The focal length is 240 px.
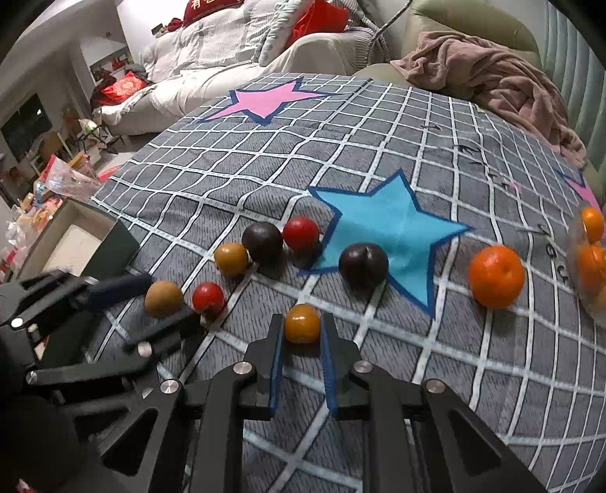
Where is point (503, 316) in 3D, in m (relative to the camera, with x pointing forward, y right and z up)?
(0.111, 0.131, -0.043)

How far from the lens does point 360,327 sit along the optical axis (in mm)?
124

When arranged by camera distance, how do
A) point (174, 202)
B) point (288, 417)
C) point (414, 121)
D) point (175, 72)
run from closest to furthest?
point (288, 417) < point (174, 202) < point (414, 121) < point (175, 72)

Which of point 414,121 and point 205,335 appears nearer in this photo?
point 205,335

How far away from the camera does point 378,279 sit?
0.417ft

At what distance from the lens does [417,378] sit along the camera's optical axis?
0.335ft

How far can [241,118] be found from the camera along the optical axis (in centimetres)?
30.6

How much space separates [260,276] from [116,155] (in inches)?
109.27

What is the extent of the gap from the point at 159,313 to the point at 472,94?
3.055ft

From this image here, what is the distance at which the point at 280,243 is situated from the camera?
14.9cm

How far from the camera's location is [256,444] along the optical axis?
9.1 cm

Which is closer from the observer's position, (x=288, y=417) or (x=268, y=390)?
(x=268, y=390)

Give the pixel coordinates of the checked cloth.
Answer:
[385,131]

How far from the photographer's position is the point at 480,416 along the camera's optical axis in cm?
7.9

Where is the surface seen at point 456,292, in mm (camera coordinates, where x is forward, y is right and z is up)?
(127, 97, -27)

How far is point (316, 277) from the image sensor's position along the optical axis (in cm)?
14.6

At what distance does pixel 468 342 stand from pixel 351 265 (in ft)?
0.282

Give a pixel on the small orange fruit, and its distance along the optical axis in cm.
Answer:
(302, 322), 11.6 cm

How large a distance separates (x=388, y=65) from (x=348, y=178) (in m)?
0.756
